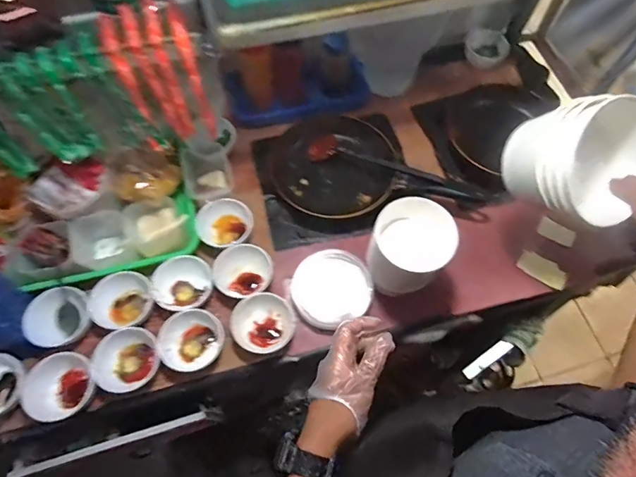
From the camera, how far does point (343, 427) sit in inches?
16.46

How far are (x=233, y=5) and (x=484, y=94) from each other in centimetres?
58.0

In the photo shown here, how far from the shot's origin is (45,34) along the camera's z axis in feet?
1.445

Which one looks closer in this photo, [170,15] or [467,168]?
[170,15]

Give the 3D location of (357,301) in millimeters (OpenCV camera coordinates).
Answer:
(66, 105, 652)

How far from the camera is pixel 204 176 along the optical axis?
79.1cm

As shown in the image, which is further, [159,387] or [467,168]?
[467,168]

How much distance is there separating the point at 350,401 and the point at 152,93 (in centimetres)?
44.1

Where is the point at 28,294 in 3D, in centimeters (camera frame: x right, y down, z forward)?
(-45.5, 8.9, 62.9)

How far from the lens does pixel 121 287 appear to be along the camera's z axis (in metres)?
0.683

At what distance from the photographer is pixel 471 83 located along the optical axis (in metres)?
0.933

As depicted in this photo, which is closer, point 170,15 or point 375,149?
point 170,15

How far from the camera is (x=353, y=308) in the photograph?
0.648 metres

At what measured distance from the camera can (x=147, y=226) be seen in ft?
2.237

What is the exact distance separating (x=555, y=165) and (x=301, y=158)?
477mm

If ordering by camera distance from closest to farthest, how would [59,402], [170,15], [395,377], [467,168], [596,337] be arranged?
[170,15] → [59,402] → [467,168] → [395,377] → [596,337]

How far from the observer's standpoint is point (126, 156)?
2.190 feet

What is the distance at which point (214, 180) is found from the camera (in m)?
0.789

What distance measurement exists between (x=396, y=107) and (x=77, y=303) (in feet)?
2.371

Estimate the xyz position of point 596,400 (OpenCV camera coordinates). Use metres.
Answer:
(0.193, 0.112, 0.267)

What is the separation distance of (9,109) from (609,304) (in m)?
1.946

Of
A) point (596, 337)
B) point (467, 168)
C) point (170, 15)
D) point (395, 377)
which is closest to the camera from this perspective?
point (170, 15)

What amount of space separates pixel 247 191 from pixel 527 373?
1.463m
